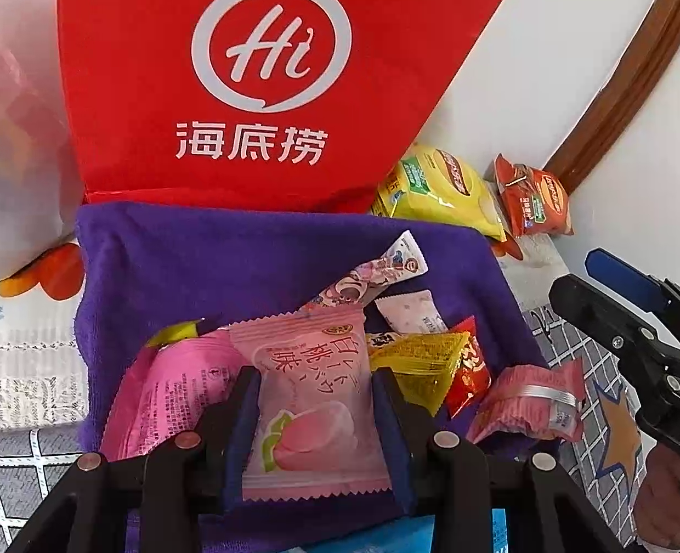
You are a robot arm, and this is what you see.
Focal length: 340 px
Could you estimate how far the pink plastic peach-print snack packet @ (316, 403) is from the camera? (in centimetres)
10.4 centimetres
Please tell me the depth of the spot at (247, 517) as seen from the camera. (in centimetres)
13.4 centimetres
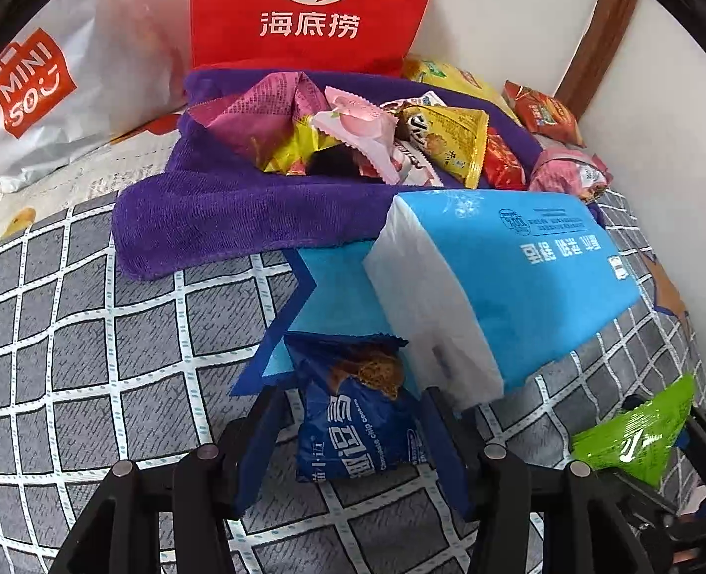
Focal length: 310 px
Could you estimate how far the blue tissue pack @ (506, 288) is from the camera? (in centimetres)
9.8 centimetres
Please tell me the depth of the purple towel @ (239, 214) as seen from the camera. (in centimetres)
13.0 centimetres
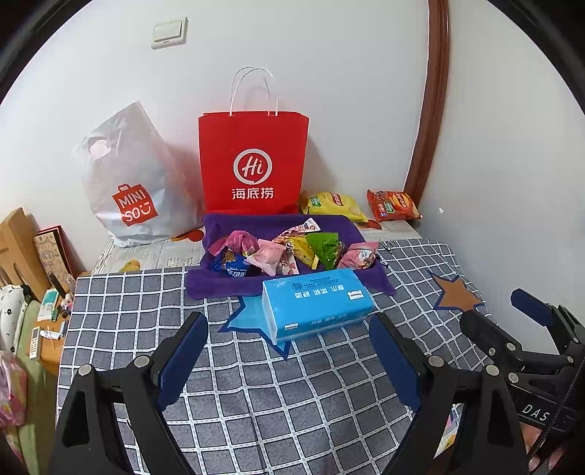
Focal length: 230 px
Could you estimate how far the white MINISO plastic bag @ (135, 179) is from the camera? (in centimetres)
35.3 centimetres
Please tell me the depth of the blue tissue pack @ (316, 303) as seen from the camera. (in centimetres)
31.3 centimetres
